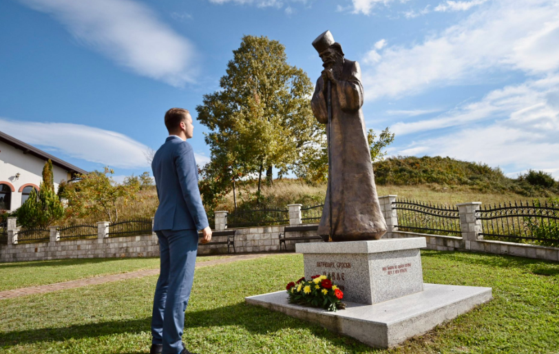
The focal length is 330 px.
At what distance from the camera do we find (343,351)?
3.05 m

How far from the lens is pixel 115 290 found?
21.5ft

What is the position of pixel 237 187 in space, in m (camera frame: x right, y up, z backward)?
(-2.32, -0.59, -18.27)

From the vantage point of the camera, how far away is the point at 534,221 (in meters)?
8.70

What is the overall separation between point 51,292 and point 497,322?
7900 mm

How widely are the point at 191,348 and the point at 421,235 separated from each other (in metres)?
9.40

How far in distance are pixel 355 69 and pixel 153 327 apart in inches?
163

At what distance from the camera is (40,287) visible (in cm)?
779

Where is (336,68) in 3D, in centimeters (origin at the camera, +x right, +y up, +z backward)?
(87, 163, -500)

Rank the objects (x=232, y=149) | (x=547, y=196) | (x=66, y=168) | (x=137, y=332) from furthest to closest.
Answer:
(x=66, y=168) → (x=547, y=196) → (x=232, y=149) → (x=137, y=332)

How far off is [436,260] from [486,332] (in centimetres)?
523

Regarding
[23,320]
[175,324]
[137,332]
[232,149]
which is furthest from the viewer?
[232,149]

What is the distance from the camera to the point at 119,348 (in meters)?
3.23

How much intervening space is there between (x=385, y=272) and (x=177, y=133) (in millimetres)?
2952

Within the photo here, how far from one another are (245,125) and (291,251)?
356 inches

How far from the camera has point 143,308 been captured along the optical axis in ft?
16.4

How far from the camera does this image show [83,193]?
1971 centimetres

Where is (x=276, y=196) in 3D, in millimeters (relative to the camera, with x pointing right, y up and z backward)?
(-180, -1180, -19972)

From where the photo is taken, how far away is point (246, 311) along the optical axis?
4.42 meters

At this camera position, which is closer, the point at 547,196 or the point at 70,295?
the point at 70,295

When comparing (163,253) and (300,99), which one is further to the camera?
(300,99)

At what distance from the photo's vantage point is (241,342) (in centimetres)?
328

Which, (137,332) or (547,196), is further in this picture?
(547,196)
